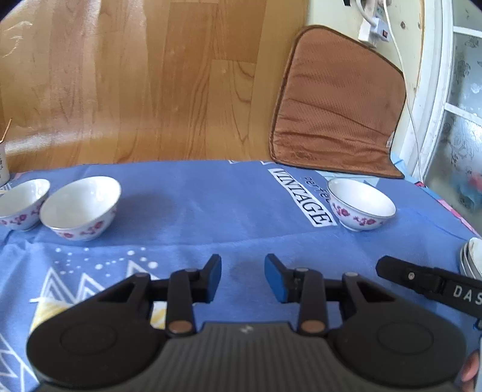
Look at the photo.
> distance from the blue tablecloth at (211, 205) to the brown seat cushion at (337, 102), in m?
0.374 m
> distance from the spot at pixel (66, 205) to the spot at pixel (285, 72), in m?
0.429 m
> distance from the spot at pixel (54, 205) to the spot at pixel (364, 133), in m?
0.622 m
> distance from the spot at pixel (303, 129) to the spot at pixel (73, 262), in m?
0.461 m
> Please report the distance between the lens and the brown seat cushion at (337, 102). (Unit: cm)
43.0 cm
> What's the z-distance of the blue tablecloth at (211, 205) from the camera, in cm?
26.2 cm
